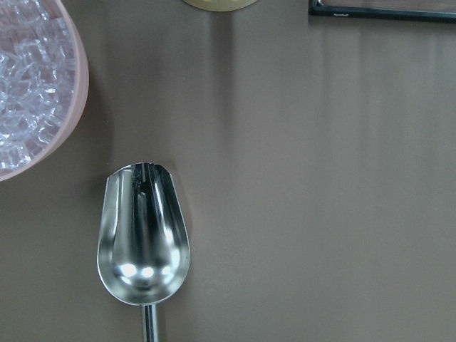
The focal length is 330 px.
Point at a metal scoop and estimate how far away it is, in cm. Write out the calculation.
Position in the image: (143, 258)
Edge pixels: (138, 305), (152, 164)
Size in pixels = sqrt((152 - 138)^2 + (305 - 164)^2) = 142 px
Actual size: about 14.8 cm
Distance from the camera = focal length * actual size / size in pixels = 330 * 14.8 / 142 = 34.4 cm
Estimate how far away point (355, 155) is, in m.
0.375
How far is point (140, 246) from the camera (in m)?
0.349
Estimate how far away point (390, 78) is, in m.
0.367
